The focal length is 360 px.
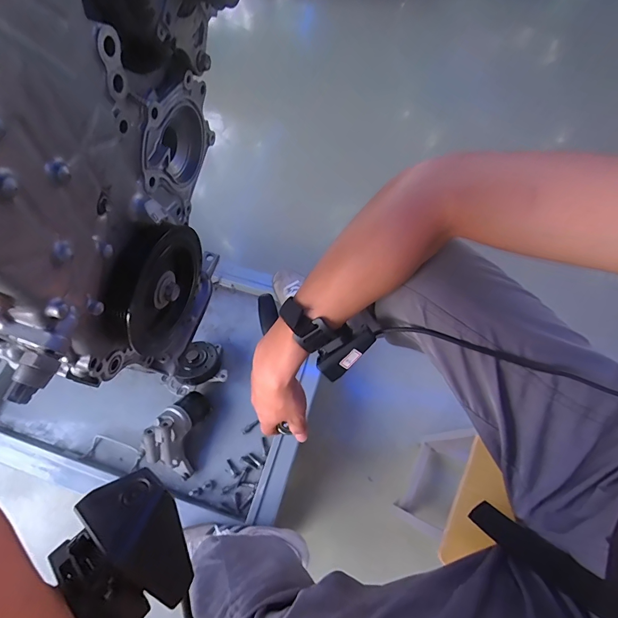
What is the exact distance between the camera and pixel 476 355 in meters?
0.370

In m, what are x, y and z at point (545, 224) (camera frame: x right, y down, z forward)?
(0.167, -0.060, 0.259)

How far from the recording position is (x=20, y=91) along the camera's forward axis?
0.191m

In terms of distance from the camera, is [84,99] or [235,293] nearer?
[84,99]

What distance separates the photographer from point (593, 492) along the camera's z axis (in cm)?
38.7

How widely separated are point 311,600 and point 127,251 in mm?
342

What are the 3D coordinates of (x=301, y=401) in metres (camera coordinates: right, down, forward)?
(-0.009, 0.107, 0.417)

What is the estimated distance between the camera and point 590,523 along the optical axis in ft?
1.213

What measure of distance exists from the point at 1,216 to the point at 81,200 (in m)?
0.063

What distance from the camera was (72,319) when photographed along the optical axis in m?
0.278

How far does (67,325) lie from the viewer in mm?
276

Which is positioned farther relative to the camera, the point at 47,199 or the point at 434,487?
the point at 434,487

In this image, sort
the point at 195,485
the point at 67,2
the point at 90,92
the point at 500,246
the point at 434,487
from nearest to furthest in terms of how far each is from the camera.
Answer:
the point at 67,2 < the point at 90,92 < the point at 500,246 < the point at 195,485 < the point at 434,487

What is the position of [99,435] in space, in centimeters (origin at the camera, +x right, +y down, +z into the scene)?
(-46.9, 28.3, 80.3)

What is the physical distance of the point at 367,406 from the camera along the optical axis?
90.9cm

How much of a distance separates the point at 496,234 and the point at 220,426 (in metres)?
0.718

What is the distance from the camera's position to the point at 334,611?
0.287 m

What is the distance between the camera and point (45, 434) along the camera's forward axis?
32.45 inches

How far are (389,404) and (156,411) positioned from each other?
0.563 metres

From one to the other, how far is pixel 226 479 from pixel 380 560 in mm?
448

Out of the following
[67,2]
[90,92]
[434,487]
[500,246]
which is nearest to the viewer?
[67,2]

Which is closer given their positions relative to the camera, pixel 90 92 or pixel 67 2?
pixel 67 2

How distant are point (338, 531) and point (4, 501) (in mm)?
802
